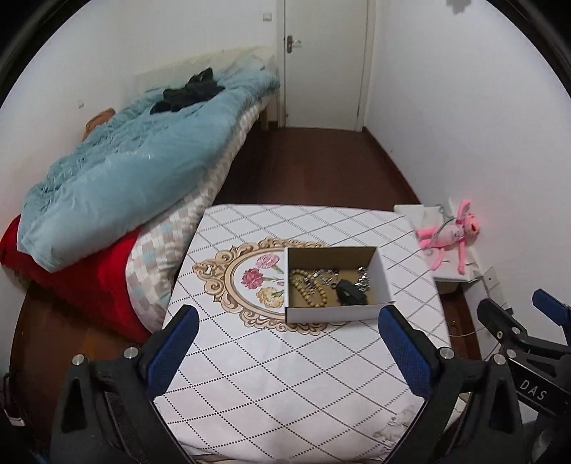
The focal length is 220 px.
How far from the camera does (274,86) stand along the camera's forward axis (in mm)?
1550

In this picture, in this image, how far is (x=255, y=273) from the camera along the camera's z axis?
0.443m

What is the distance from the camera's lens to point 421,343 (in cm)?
7.2

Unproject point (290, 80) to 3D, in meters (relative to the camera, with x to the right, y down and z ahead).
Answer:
(0.032, -1.615, 1.753)

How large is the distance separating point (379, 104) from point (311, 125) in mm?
809

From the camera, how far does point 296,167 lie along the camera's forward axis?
5.196 ft

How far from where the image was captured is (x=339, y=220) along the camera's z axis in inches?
21.61

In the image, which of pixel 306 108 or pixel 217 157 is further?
pixel 306 108

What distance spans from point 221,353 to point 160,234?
0.324m

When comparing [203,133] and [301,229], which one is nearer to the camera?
[301,229]

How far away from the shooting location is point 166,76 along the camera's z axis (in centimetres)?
147.6

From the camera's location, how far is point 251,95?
1.210 metres

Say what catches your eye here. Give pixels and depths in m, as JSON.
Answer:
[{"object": "jewelry", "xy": [308, 285], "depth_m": 0.421}, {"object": "box", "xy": [335, 314], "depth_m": 0.343}]

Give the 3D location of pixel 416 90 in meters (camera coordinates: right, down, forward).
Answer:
(0.854, -0.998, 0.998)

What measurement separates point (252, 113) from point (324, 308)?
131.3 cm

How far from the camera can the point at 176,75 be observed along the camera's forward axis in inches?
58.82

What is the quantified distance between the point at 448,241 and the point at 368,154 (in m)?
1.304

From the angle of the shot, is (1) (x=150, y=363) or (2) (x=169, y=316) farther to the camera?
(2) (x=169, y=316)
